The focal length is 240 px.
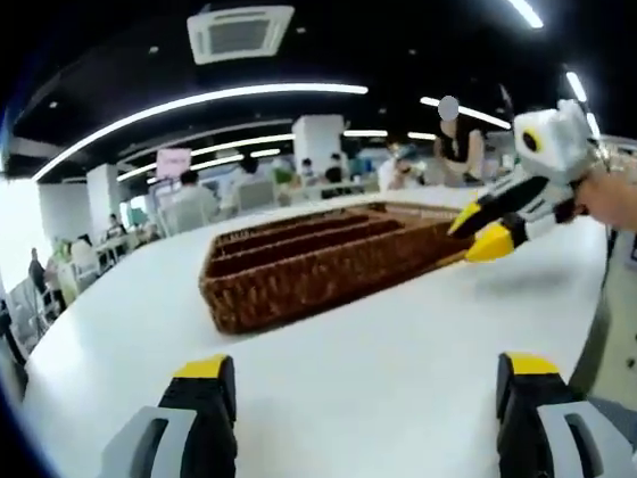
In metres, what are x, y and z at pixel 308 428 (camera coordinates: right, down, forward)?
(-0.009, 0.097, 0.097)

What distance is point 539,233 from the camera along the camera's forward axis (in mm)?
155

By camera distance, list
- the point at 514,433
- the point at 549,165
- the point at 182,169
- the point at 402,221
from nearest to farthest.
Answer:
the point at 514,433
the point at 549,165
the point at 402,221
the point at 182,169

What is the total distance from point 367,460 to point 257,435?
0.060 metres

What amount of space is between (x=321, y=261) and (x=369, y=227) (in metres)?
0.132

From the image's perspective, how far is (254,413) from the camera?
11.0 centimetres

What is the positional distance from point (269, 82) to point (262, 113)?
3.566 feet

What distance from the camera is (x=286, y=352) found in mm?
164

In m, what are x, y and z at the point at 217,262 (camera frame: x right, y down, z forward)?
(-0.116, 0.025, 0.258)

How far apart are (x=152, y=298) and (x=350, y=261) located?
12.07 inches

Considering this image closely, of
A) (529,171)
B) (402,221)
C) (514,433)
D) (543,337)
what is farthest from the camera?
(402,221)

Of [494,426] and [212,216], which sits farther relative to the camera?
[212,216]

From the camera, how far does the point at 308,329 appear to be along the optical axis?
0.618ft

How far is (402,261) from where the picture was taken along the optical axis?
9.58 inches

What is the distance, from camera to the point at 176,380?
0.247ft

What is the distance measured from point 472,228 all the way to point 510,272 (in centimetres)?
7.2

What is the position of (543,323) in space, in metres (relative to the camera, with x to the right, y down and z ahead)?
(0.172, 0.064, 0.117)

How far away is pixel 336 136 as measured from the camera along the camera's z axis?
12.777 feet

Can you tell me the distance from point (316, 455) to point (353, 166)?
3749mm

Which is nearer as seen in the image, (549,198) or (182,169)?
(549,198)

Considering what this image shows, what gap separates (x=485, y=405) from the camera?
0.262 feet

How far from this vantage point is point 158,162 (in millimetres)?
2146
